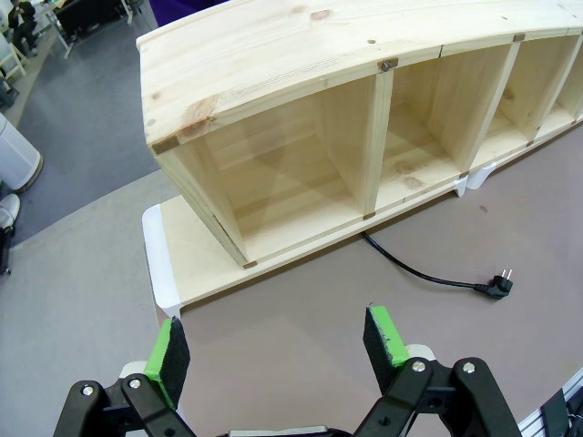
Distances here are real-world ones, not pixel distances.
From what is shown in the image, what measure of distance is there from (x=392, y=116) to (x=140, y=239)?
1.22 meters

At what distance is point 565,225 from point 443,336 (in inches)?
13.60

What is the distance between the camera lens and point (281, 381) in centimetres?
44.6

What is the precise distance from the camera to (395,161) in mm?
511

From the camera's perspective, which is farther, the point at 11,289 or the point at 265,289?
the point at 11,289

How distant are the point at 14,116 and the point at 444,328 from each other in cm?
349.5

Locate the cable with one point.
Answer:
(414, 270)

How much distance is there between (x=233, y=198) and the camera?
0.52 meters

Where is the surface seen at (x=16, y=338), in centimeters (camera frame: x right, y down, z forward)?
(-143.0, 59.9, 121.2)

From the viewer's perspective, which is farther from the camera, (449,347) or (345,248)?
(345,248)

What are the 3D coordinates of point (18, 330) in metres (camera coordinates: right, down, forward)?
(-1.422, 0.561, 1.231)

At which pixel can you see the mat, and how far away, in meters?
[277,350], 0.468 meters

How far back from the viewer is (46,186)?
1637mm

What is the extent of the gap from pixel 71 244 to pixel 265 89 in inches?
63.68

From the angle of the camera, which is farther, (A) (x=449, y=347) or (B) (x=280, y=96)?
(A) (x=449, y=347)

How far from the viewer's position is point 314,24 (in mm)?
285

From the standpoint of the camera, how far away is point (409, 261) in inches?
19.73

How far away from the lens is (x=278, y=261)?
0.48m

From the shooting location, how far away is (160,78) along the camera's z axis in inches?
11.05
